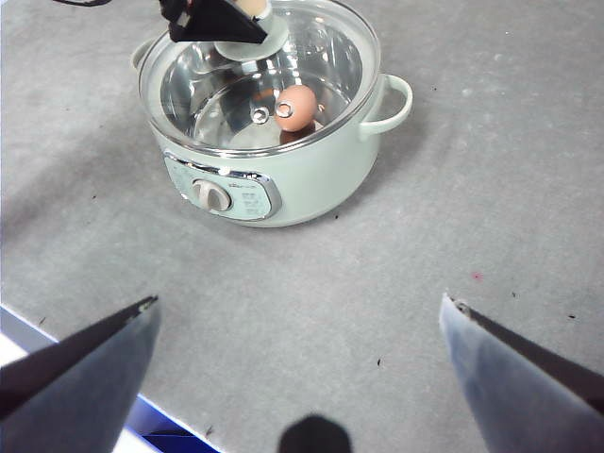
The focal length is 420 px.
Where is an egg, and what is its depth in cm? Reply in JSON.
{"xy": [298, 107], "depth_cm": 43.1}
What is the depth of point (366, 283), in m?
0.435
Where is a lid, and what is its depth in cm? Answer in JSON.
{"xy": [216, 94], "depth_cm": 49.1}
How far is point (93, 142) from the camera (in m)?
0.572
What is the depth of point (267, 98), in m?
0.513
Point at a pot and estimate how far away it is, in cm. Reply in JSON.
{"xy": [283, 189], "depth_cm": 39.7}
